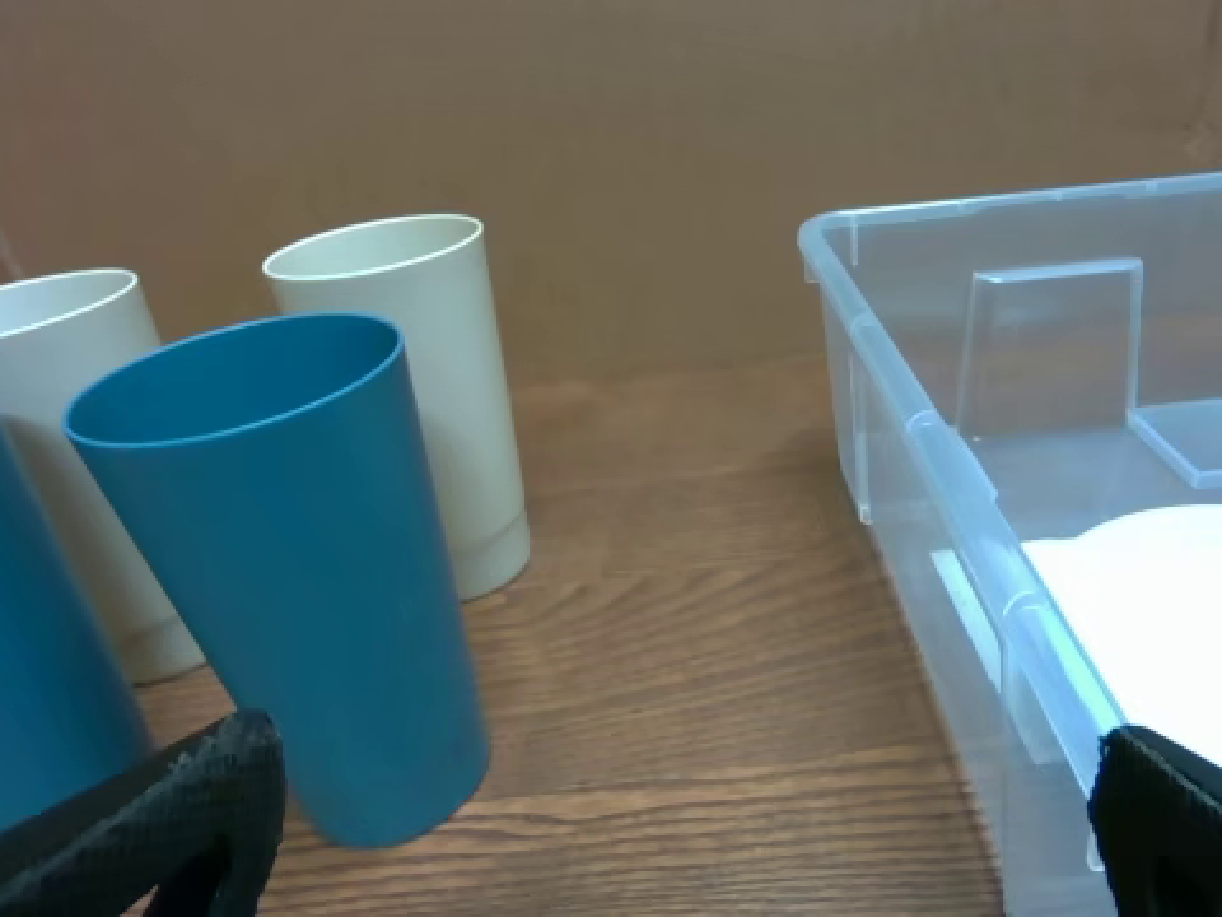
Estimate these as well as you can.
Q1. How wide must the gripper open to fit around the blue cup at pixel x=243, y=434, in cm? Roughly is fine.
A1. Roughly 8 cm

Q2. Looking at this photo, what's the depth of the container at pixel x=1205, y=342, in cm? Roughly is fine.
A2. Roughly 44 cm

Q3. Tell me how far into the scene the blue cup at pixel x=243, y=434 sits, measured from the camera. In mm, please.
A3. Roughly 199 mm

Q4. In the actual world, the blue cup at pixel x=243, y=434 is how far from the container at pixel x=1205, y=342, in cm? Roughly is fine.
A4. Roughly 46 cm

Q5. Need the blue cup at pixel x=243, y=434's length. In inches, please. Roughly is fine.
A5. Roughly 7 in

